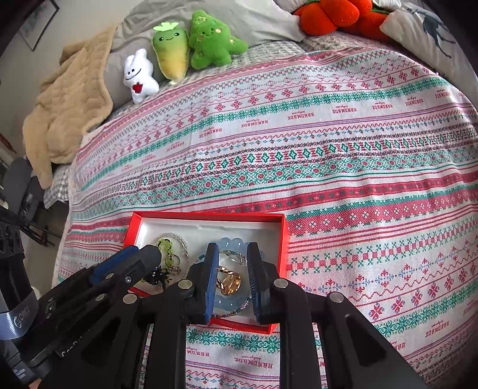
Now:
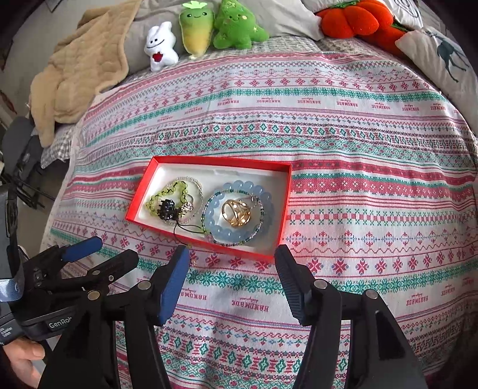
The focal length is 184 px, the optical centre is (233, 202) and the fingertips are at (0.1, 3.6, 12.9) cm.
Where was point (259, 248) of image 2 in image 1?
[254, 317]
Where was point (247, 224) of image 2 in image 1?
[239, 290]
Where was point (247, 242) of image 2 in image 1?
[241, 311]
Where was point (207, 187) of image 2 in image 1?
[192, 247]
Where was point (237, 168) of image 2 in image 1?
[222, 222]
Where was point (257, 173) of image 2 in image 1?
[245, 226]
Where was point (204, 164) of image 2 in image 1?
[187, 219]
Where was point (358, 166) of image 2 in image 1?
[367, 190]
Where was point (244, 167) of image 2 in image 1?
[230, 220]
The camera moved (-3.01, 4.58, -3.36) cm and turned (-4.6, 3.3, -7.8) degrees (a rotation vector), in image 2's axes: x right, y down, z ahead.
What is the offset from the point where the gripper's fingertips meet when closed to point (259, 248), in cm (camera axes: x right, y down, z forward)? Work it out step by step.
Match in image 1: (254, 317)
Lens distortion: too large to triangulate
Depth by eye ≈ 18.2 cm
Right of the camera ≈ 2.6 cm
Down from the camera ≈ 4.7 cm
From the fingertips = (right, down, depth) − fingertips = (2.6, 4.7, 18.2) − (0.1, 3.6, 12.9) = (2.5, 1.1, 5.3) cm
Between the fingers? no
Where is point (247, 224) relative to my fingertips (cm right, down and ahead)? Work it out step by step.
Match in image 1: (239, 290)
Lens distortion: too large to triangulate
Depth by eye ≈ 20.1 cm
Right of the camera = (x − centre x) × depth / focal length = (247 − 233) × 20.1 / 184 = 1.5 cm
Down from the camera = (y − centre y) × depth / focal length = (224 − 202) × 20.1 / 184 = 2.4 cm
From the fingertips = (right, down, depth) − fingertips = (1.5, 2.4, 20.1) − (0.1, 3.6, 12.9) = (1.4, -1.2, 7.2) cm
Between the fingers? no
